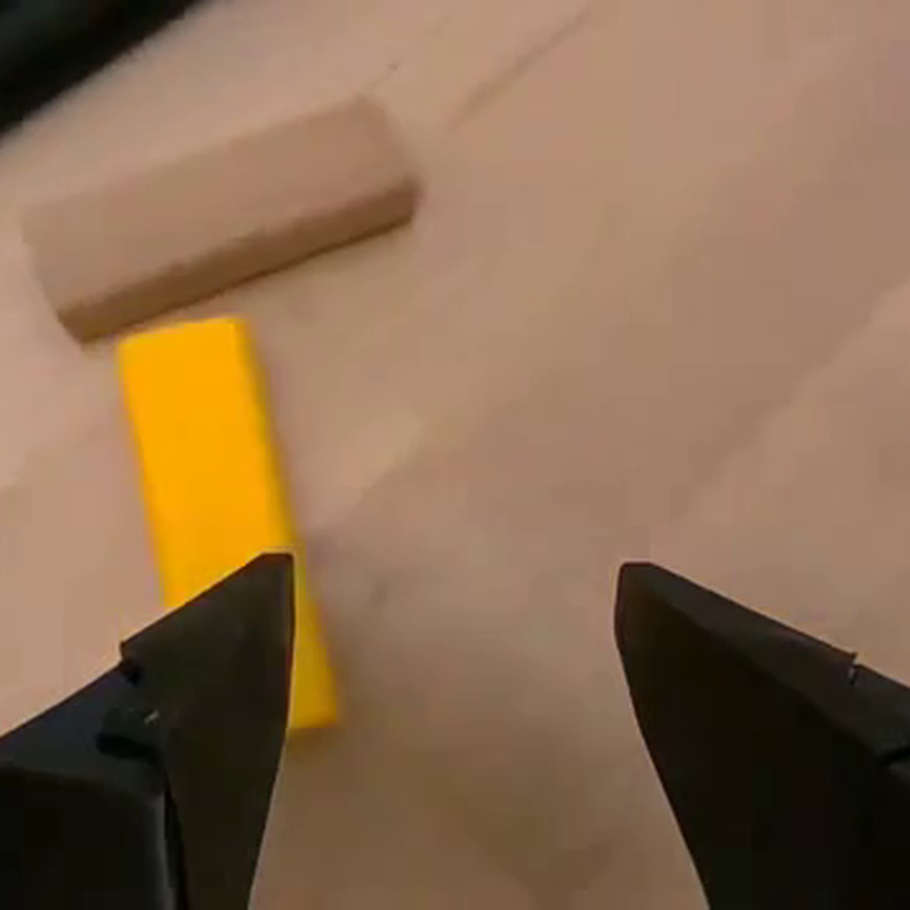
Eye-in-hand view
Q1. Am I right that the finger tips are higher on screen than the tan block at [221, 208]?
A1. No.

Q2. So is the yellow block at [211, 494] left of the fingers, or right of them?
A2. The yellow block at [211, 494]? left.

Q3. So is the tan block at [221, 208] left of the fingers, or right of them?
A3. The tan block at [221, 208]? left.

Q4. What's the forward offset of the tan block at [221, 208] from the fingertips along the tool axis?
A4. Around 0.064 m to go.

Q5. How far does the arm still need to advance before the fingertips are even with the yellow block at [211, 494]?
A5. Approximately 0.033 m.

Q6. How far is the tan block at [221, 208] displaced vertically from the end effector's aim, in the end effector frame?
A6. Approximately 0.048 m up.

